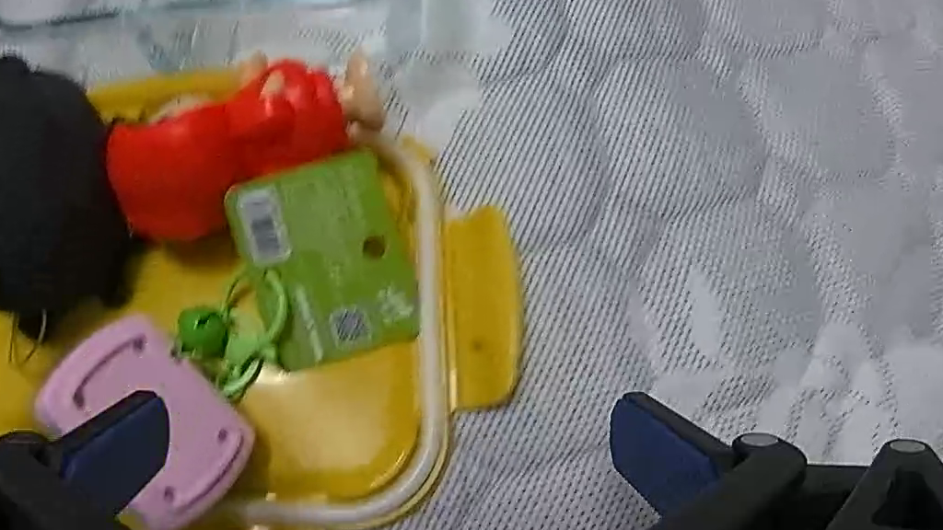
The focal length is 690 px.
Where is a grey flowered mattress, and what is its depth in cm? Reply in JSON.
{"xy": [751, 1], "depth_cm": 27.2}
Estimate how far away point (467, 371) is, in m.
0.208
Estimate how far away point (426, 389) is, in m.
0.208
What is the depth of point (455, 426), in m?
0.208
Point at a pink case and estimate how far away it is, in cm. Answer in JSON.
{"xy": [127, 358], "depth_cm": 18.3}
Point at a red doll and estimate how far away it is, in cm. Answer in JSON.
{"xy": [173, 167], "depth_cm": 20.1}
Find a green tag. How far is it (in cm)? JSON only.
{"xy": [321, 225], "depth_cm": 21.0}
